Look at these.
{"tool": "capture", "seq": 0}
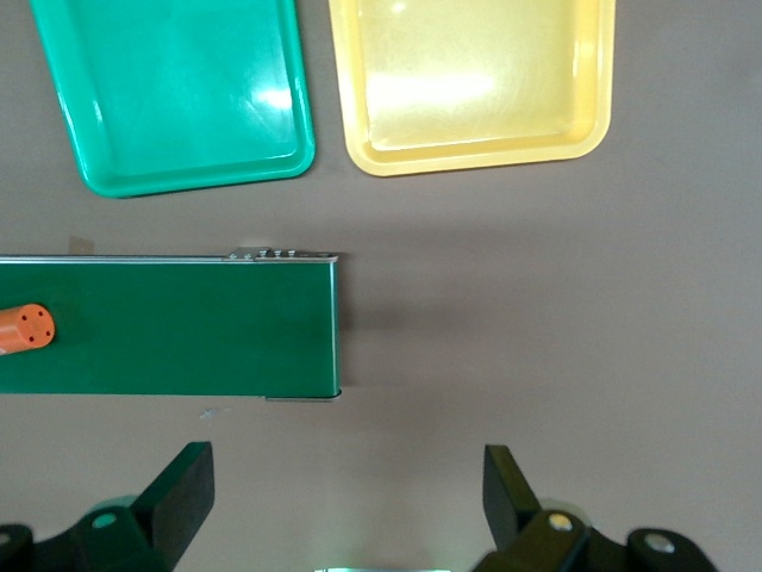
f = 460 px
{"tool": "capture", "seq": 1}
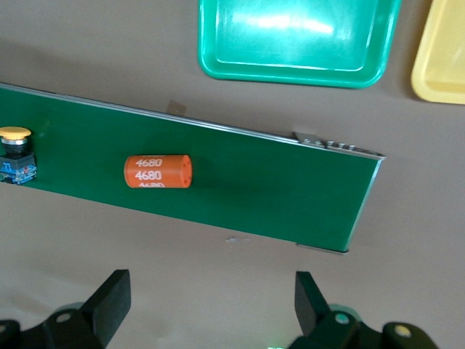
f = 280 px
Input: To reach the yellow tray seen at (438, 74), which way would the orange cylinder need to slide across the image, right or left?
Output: right
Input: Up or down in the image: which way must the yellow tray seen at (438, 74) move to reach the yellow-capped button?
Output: down
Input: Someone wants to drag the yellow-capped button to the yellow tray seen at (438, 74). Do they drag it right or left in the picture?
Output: right
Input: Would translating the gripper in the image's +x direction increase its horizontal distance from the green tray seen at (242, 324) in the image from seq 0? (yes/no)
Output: yes
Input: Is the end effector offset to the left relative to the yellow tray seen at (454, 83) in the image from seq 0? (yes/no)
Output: yes
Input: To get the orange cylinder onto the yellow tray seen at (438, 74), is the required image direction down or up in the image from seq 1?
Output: up
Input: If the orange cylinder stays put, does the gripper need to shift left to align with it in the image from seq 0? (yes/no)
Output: yes
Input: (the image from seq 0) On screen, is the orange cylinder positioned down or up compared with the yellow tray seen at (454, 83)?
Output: down
